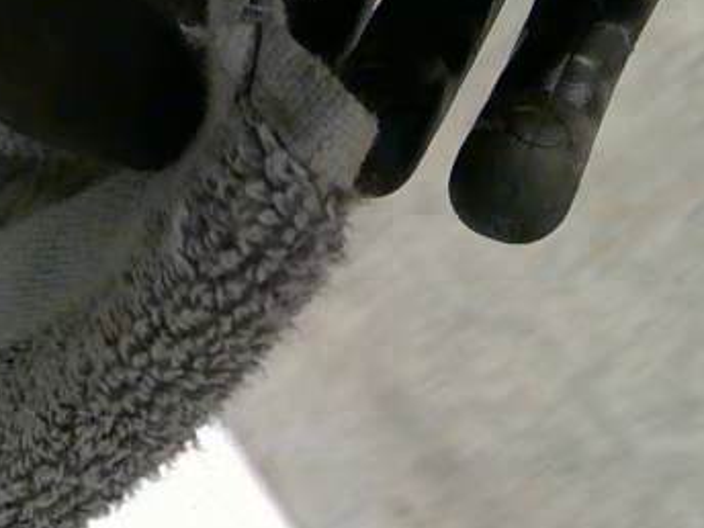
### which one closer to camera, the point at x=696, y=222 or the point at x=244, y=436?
the point at x=696, y=222

